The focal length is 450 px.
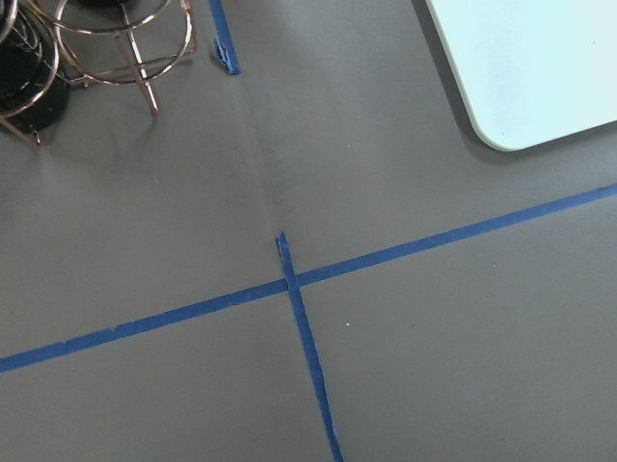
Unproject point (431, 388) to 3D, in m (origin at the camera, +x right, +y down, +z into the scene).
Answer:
(0.097, 0.123, 0.355)

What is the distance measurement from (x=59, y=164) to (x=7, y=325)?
0.121 metres

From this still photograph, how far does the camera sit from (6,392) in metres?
0.304

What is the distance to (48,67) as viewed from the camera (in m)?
0.307

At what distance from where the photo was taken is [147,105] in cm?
35.2

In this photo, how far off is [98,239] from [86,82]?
12.4 cm

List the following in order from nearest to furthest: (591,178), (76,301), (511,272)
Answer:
(76,301) → (511,272) → (591,178)

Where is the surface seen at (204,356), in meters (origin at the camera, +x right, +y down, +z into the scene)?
(-0.077, 0.091, 0.330)

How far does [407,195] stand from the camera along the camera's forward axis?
37.7 centimetres

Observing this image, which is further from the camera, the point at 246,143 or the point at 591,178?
the point at 591,178

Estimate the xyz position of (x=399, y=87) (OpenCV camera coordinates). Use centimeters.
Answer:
(7.9, -12.8, 39.2)

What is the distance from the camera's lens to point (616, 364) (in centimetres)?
38.6

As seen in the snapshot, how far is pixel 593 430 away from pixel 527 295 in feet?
0.406

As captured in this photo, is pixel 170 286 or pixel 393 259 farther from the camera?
pixel 393 259

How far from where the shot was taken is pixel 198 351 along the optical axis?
0.330 metres

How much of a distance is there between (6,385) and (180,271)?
0.138m

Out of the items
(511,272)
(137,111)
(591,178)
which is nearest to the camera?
(137,111)

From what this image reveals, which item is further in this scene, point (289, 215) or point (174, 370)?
point (289, 215)

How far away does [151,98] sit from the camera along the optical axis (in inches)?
13.83

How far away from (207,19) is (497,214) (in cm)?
29.6

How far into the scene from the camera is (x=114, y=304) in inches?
12.81

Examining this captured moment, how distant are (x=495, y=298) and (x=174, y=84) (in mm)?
317

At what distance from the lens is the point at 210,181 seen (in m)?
0.351
